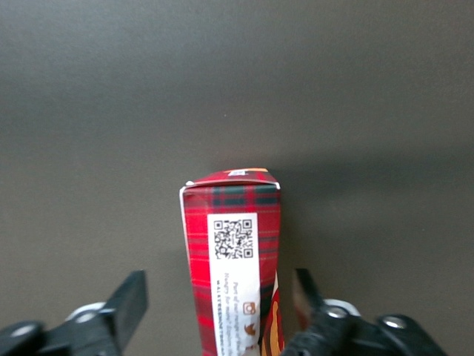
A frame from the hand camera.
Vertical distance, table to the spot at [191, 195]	9 centimeters
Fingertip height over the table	6 centimeters
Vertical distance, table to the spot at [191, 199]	9 centimeters
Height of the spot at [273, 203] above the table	9 centimeters
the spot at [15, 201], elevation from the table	0 centimeters
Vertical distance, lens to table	21 centimeters
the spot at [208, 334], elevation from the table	10 centimeters
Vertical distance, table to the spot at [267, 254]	10 centimeters
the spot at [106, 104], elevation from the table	0 centimeters
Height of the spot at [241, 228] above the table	10 centimeters
